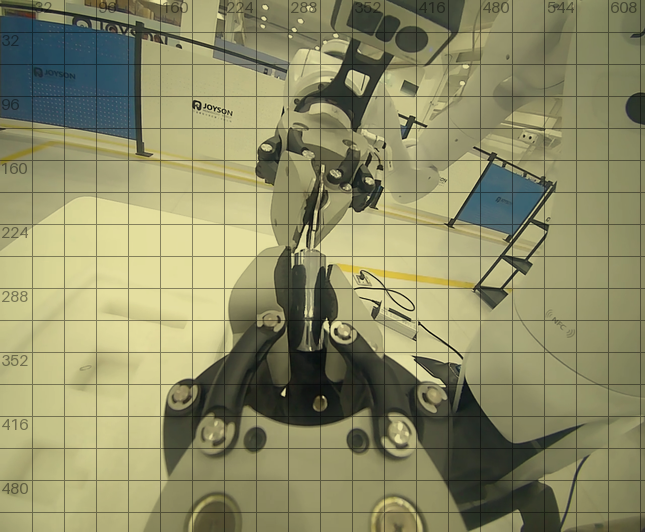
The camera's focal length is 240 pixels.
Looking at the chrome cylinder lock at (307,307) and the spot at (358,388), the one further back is the chrome cylinder lock at (307,307).
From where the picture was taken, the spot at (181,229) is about 21.2 inches away.
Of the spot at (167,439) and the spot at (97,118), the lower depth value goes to the spot at (167,439).
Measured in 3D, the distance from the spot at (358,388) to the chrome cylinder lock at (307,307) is 1.6 inches.
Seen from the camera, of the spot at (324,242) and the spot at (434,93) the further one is the spot at (434,93).
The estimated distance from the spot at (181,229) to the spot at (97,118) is 116.0 inches.
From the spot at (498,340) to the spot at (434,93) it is 238.0 inches.
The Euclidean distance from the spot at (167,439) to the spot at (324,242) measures 80.7 inches.
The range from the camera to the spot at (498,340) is 14.2 inches.
